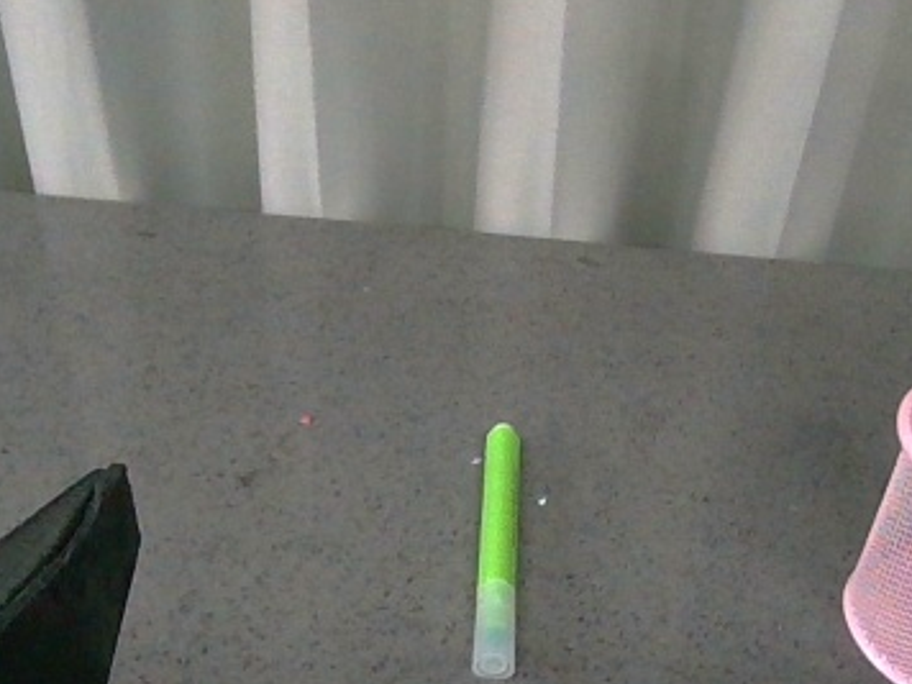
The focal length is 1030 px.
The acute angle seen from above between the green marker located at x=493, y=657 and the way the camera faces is 2 degrees.
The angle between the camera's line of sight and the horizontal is 34 degrees.
